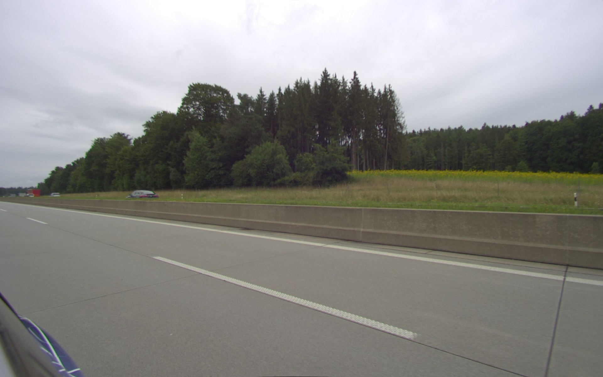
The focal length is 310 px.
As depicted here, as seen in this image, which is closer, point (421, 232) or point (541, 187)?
point (421, 232)

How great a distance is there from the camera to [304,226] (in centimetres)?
1067

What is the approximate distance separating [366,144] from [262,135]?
912 inches

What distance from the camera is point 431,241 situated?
7.83m

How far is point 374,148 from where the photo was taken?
242 feet

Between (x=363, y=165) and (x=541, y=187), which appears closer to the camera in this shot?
(x=541, y=187)

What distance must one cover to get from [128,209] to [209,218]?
33.4 feet

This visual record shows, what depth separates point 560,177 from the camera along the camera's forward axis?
37274 millimetres

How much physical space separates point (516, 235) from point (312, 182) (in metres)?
46.3

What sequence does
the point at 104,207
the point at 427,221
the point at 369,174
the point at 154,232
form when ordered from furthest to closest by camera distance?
the point at 369,174, the point at 104,207, the point at 154,232, the point at 427,221

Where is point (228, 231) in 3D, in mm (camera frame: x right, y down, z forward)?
(-2590, 1614, 11866)

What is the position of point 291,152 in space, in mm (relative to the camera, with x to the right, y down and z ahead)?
(-1443, -8558, 79411)

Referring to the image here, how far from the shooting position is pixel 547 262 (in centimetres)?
627

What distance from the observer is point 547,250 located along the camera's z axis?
6285mm

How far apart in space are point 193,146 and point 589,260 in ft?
243

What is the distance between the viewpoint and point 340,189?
4610cm

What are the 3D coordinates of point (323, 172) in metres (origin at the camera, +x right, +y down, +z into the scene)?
(4.29, -2.40, 50.86)

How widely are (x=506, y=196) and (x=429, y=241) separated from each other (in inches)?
893

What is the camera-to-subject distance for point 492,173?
4837cm

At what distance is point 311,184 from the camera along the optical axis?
175 ft

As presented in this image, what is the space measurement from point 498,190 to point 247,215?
2990cm

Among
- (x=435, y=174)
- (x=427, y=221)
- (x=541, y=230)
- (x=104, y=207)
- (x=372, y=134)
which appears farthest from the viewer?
(x=372, y=134)

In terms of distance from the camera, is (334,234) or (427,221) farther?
(334,234)
